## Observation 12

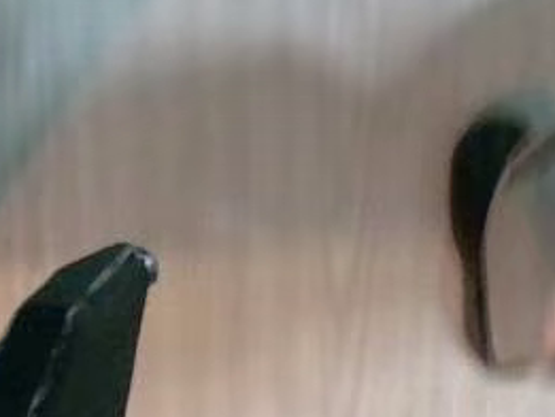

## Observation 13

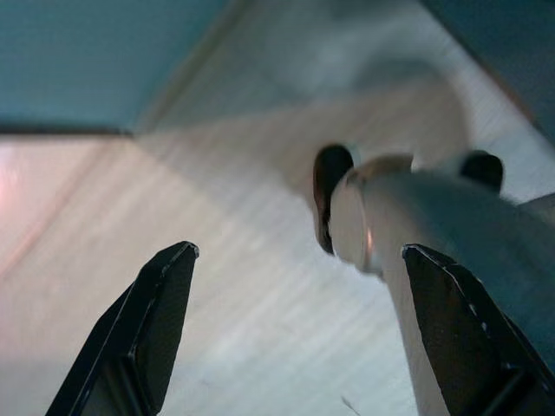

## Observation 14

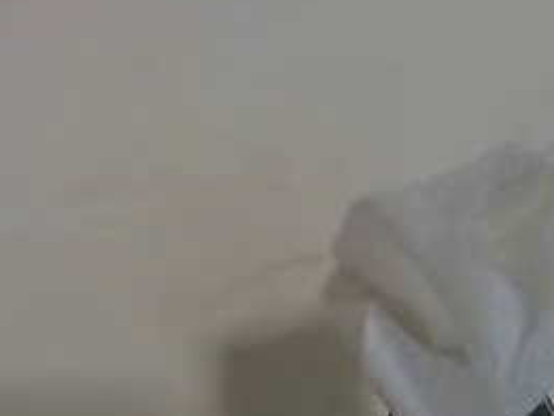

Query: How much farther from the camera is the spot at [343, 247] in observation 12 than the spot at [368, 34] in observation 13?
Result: 4.5 in
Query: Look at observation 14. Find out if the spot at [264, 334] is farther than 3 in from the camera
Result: yes
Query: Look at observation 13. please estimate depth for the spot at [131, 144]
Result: 22.9 in
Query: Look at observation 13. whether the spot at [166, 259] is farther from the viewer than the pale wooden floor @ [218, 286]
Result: no
